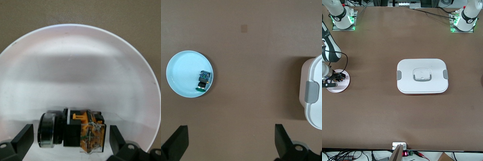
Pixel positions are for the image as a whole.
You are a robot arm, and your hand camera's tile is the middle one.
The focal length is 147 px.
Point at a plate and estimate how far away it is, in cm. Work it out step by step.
Pixel: (181, 70)
Edge pixels: (166, 74), (213, 74)
Span in the image = 213 - 166 = 47 px
Physical span ~ 18.4 cm
Distance = focal length * physical span / span in the image = 147 * 18.4 / 47 = 57.5 cm
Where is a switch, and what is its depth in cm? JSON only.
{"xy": [203, 80], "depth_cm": 55.6}
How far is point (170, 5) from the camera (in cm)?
55.7
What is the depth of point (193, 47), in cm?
57.4
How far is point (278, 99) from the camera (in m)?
0.59
